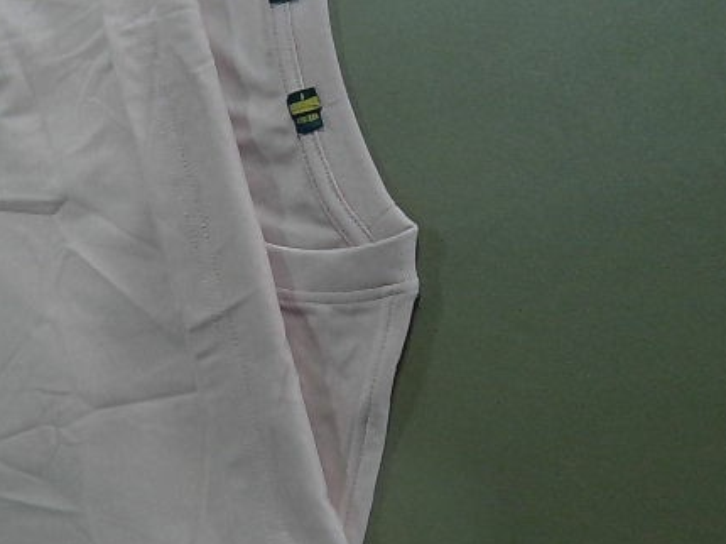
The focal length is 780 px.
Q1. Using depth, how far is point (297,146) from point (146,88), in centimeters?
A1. The distance separating point (297,146) and point (146,88) is roughly 7.1 cm.

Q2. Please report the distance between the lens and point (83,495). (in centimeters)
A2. The camera is separated from point (83,495) by 30.8 cm.

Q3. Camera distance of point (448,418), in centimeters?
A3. The photo places point (448,418) at a depth of 27.9 cm.

